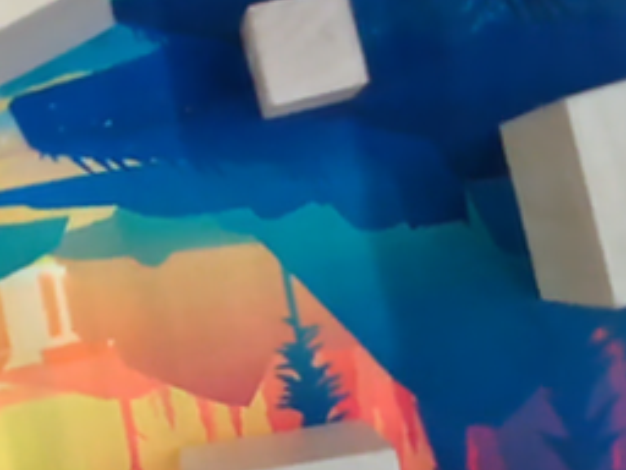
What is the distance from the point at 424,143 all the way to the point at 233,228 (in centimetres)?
6.7

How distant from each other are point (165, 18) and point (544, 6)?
120 millimetres

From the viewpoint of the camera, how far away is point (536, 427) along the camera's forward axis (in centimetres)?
35.9

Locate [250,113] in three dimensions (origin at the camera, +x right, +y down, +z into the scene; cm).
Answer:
(-2.0, -3.8, 35.1)

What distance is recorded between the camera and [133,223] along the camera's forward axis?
0.346 m

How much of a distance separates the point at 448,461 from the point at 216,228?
0.347 ft

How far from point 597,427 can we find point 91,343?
0.165 meters

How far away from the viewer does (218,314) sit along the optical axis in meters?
0.349

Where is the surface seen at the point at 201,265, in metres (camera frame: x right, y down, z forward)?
(-0.035, 0.010, 0.348)

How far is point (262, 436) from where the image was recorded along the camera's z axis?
343mm

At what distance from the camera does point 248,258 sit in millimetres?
350

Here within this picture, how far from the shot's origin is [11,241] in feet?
1.121

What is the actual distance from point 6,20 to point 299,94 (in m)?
0.086

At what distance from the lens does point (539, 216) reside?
0.345 m

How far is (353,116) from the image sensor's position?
35.5 cm

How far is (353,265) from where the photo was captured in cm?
35.4

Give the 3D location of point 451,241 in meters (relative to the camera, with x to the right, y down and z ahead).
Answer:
(0.044, 0.002, 0.358)

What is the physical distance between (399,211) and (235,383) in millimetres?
76
